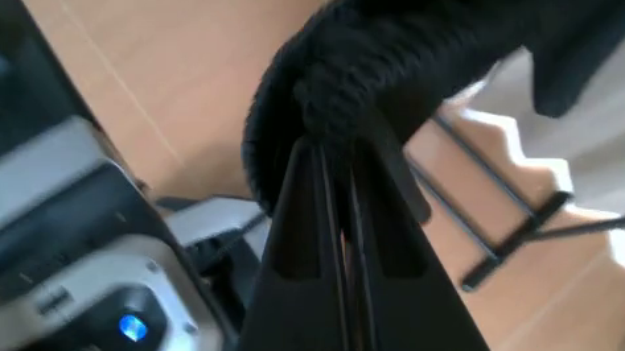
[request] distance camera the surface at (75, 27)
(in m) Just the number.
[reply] 1.37
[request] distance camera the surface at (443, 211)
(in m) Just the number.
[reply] 1.23
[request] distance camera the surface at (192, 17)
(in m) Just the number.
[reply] 1.40
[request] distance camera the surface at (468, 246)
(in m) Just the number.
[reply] 1.21
